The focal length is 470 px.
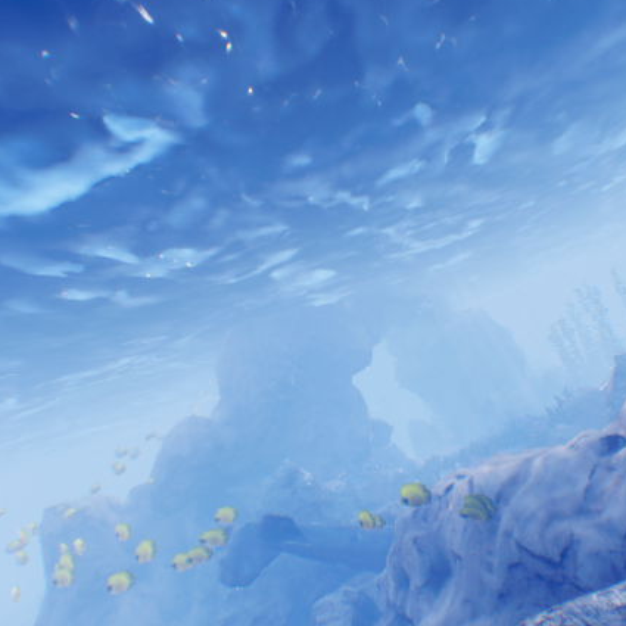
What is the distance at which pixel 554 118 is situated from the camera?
47.8 feet

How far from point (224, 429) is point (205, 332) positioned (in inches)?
225

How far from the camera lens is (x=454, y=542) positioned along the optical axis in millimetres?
8910

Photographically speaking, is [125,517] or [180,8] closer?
[180,8]

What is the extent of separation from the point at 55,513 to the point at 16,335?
9.24 meters

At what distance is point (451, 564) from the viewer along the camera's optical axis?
29.6 feet

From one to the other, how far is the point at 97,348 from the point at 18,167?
47.4 ft

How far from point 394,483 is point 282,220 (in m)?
13.3

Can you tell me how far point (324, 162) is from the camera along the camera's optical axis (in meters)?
12.8

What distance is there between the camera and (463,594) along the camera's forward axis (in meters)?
8.10

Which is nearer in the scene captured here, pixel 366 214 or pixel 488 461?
pixel 488 461

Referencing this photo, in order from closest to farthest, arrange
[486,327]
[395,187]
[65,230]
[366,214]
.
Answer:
[65,230], [395,187], [366,214], [486,327]

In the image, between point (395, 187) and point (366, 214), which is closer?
point (395, 187)

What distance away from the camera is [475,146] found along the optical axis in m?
14.8

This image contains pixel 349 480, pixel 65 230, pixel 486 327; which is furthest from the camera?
pixel 486 327

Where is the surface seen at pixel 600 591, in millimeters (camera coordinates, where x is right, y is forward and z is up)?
(3269, 4913, -3161)

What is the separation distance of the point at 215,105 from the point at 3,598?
64.0 metres

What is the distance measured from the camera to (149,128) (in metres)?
9.59

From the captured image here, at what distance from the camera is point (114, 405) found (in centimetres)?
3976

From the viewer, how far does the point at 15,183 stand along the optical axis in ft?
32.9

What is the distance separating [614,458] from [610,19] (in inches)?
399

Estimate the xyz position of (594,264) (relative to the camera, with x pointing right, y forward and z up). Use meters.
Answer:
(44.12, 68.45, 7.62)

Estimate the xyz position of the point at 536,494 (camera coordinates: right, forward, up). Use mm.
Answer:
(3936, 7735, -3166)
